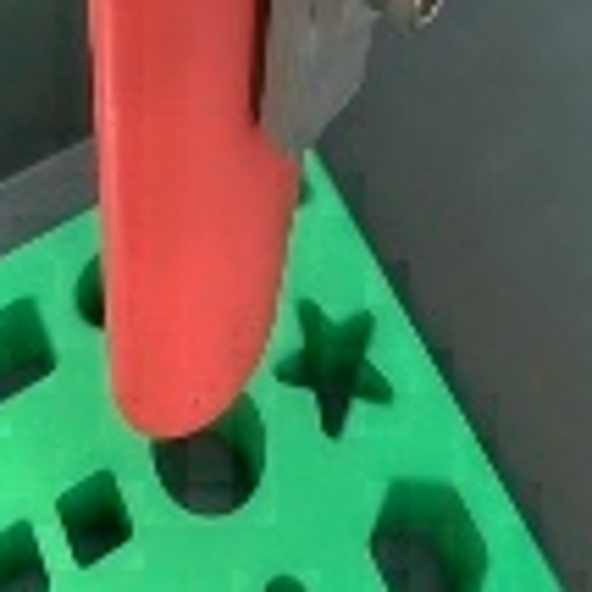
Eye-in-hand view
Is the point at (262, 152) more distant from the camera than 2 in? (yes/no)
yes
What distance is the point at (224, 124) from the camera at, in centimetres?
The camera is 14.1 cm from the point at (224, 124).
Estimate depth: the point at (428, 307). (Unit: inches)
About 18.5 in from the camera.
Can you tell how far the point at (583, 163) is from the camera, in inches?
It's 16.8 in away.
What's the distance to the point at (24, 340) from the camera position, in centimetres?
43.2 cm, roughly.
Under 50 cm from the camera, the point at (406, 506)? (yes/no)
yes
